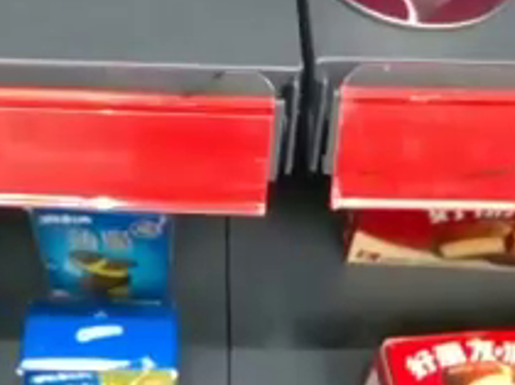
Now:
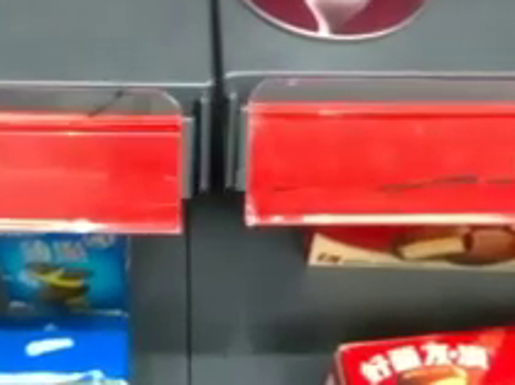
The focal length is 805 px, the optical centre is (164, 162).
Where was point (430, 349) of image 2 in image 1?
[475, 345]
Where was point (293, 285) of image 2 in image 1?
[334, 281]
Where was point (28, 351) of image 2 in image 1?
[78, 337]
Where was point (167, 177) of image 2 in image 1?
[257, 159]
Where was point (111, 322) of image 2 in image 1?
[157, 311]
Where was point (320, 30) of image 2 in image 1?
[409, 18]
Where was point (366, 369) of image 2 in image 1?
[412, 363]
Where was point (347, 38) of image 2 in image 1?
[436, 26]
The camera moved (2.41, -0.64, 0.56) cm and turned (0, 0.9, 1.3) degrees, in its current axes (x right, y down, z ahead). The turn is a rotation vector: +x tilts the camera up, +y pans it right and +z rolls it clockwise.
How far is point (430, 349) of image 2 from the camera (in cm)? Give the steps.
Match in image 1: (475, 345)
Lens distortion: small
With the camera's turn undone = (475, 345) rotated by (0, -0.9, -1.3) degrees = (465, 337)
Shift in x = 465 - 430 = 35 px
Pixels from centre = 465 - 164 = 301 px
Depth = (focal length × move right - pixels from centre × move ahead) / shift = (805 × 2.41 - 301 × 0.56) / 35 = (1940.05 - 168.56) / 35 = 1771.49 / 35 = 50.6 cm
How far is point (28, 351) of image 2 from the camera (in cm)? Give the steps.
Match in image 1: (78, 337)
Lens distortion: small
With the camera's turn undone = (78, 337) rotated by (0, -0.9, -1.3) degrees = (69, 339)
Shift in x = 69 - 28 = 41 px
Pixels from centre = 69 - 164 = -95 px
Depth = (focal length × move right - pixels from centre × move ahead) / shift = (805 × 2.41 - (-95) × 0.56) / 41 = (1940.05 - (-53.2)) / 41 = 1993.25 / 41 = 48.6 cm
